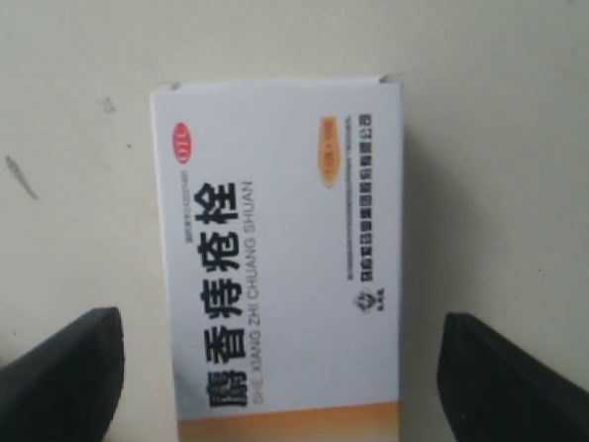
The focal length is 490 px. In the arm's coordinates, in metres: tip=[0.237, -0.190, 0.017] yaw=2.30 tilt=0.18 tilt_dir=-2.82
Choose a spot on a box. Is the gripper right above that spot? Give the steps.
Box: at (280, 249)
Spot straight below the gripper: (289, 344)
Offset right in the picture ≈ -0.003 m
Offset up in the picture ≈ 0.024 m
Picture right, in the arm's axes = (cos(yaw), sin(yaw)) = (cos(2.30), sin(2.30)) = (-0.666, 0.746)
Picture up, in the arm's axes = (-sin(yaw), cos(yaw)) = (-0.746, -0.666)
Move = offset right * picture right + offset up * picture up = -0.003 * (-0.666, 0.746) + 0.024 * (-0.746, -0.666) = (-0.016, -0.018) m
Target = tip + move = (0.237, -0.190) + (-0.016, -0.018) = (0.221, -0.208) m
Length of the move = sqrt((-0.016)^2 + (-0.018)^2) = 0.024 m
Lined up (within 0.02 m)? 0.024 >= 0.02, so no
